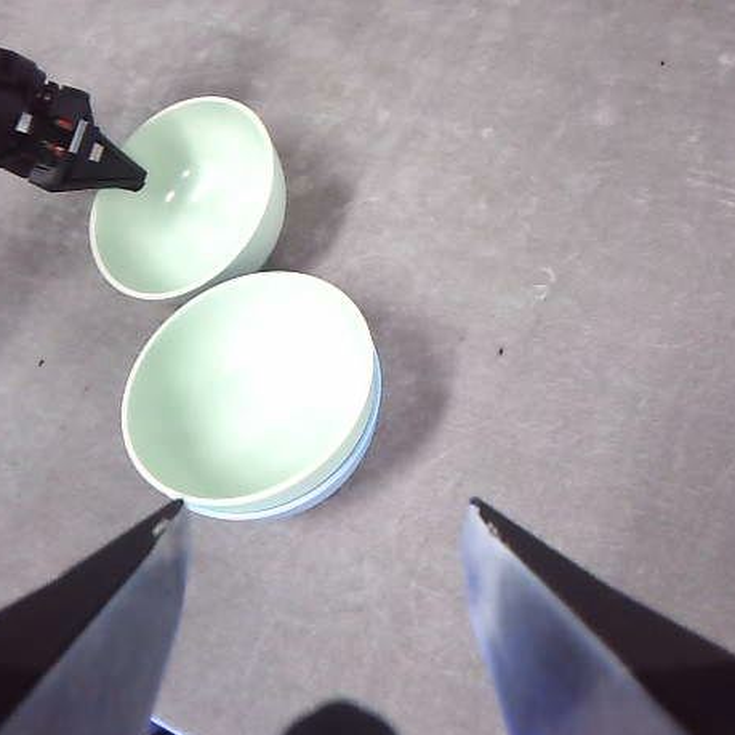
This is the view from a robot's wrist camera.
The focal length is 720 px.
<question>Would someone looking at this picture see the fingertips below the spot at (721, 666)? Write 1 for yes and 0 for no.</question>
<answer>0</answer>
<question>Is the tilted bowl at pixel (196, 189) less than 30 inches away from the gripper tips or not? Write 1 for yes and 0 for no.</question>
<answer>1</answer>
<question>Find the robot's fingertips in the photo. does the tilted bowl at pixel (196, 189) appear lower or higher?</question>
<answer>higher</answer>
